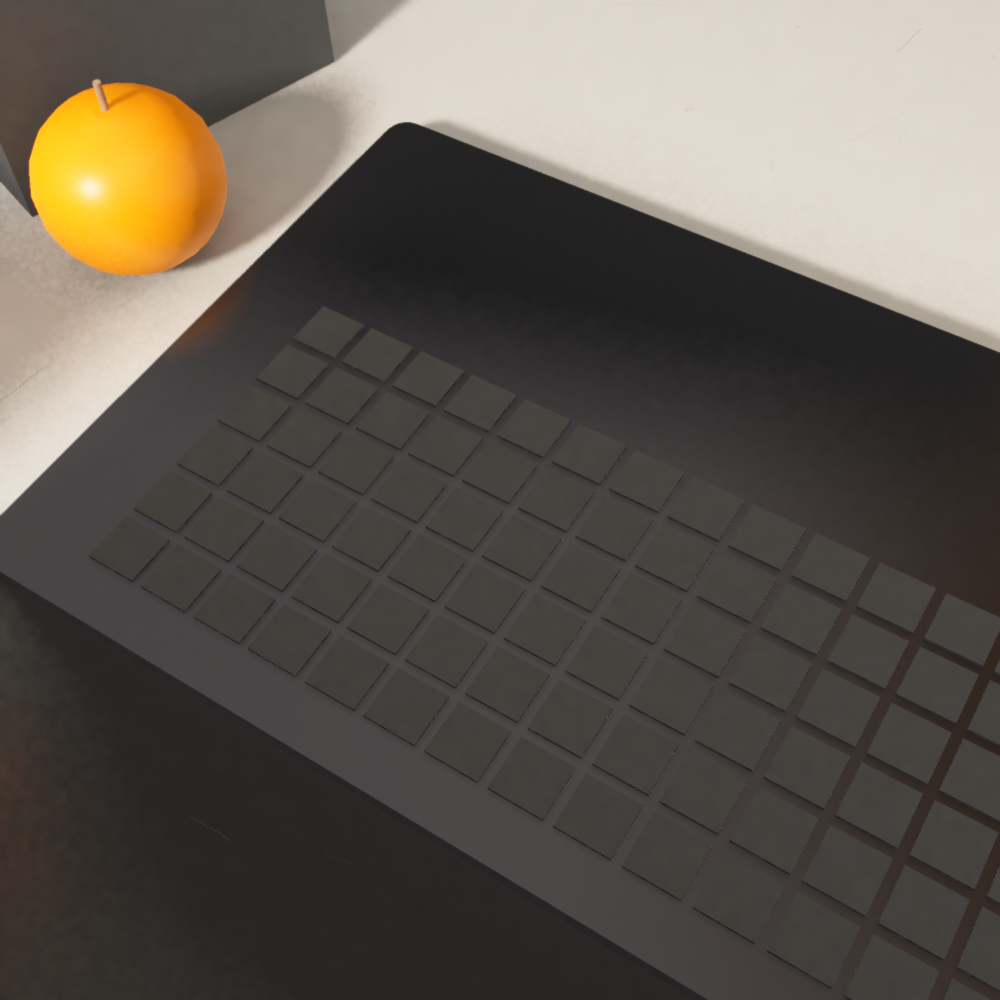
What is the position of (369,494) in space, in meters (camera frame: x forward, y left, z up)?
(0.380, 0.038, 0.002)

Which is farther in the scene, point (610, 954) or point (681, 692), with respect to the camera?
point (681, 692)

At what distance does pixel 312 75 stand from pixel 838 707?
0.32m

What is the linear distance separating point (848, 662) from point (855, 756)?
0.03 m

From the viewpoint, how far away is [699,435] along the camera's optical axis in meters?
0.39

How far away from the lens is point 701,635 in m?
0.35

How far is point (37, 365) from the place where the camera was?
0.43m

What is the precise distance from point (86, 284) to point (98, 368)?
0.04m

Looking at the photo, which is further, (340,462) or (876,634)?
(340,462)

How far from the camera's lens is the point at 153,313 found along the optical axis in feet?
1.45

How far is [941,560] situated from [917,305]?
108 mm

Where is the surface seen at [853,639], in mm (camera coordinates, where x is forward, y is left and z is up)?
(346, -93, -37)

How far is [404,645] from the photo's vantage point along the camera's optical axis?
351 mm

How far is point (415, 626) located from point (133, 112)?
7.49 inches

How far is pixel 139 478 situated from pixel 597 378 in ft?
0.46

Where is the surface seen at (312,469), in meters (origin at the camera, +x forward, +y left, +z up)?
(0.385, 0.055, 0.009)

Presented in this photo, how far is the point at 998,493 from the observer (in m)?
0.37

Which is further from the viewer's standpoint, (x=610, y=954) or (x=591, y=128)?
(x=591, y=128)

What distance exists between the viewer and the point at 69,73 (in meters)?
0.44

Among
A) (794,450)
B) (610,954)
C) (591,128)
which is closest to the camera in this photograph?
(610,954)

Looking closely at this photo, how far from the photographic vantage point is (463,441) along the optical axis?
0.39 metres

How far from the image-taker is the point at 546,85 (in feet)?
1.65

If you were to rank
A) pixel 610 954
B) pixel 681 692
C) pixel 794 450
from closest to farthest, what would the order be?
pixel 610 954 < pixel 681 692 < pixel 794 450
